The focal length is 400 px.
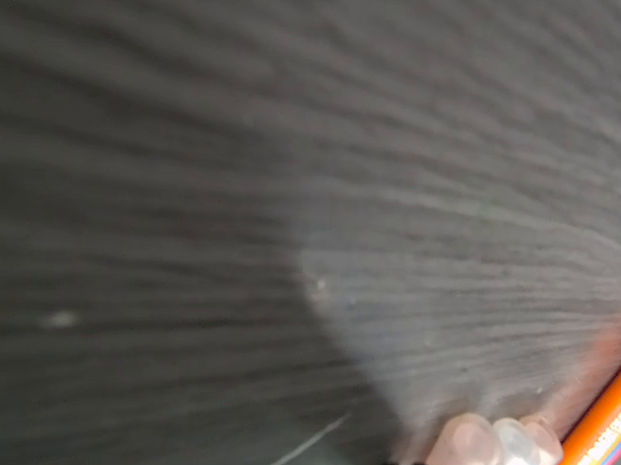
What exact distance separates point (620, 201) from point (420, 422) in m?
0.062

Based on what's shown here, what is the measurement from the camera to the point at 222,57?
0.036 m

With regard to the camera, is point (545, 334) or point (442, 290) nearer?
point (442, 290)

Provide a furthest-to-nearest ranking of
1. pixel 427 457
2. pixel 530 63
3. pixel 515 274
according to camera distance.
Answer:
pixel 427 457
pixel 515 274
pixel 530 63

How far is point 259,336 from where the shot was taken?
2.09 inches

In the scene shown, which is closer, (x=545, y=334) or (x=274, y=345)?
(x=274, y=345)

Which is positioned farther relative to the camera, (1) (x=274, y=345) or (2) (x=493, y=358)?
(2) (x=493, y=358)

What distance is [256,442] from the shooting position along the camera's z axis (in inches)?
2.52

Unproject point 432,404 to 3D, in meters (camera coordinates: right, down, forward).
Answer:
(0.027, 0.036, 0.083)

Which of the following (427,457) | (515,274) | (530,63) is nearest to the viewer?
(530,63)

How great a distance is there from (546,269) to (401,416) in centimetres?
4.2

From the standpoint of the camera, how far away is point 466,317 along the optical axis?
0.228 feet

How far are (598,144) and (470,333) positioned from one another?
0.040 meters

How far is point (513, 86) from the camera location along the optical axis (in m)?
0.047

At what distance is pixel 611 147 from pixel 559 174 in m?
0.012

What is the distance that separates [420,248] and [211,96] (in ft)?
0.108

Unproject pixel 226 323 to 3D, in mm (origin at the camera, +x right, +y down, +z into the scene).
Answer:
(-9, 10, 50)

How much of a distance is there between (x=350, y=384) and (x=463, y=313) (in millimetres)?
24

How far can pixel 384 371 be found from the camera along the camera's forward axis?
0.224 feet

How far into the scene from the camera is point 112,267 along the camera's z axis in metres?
0.042

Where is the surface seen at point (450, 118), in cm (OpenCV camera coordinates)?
(1.7, -1.3, 4.6)

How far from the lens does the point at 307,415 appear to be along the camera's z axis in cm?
6.6

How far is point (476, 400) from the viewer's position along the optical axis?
9.1 cm
